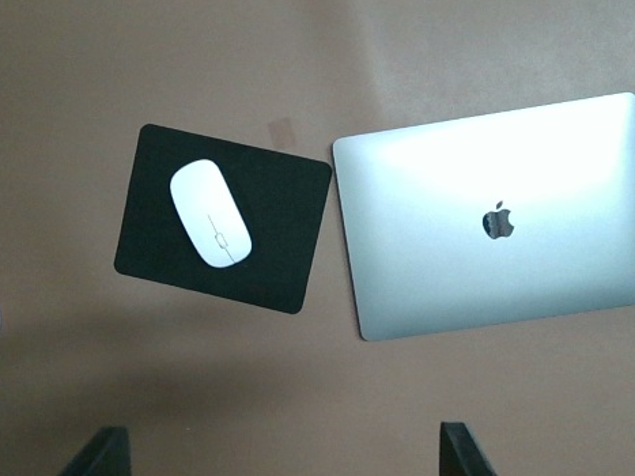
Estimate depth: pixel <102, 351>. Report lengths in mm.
Around 572 mm.
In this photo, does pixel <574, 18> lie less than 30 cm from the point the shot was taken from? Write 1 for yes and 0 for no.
0
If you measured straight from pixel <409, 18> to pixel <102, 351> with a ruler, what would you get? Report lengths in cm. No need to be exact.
Around 48 cm.
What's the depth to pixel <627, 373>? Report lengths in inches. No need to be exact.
Around 21 in.
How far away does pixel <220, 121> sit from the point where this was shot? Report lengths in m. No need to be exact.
Around 0.55 m.
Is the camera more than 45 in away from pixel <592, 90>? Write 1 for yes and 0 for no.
0
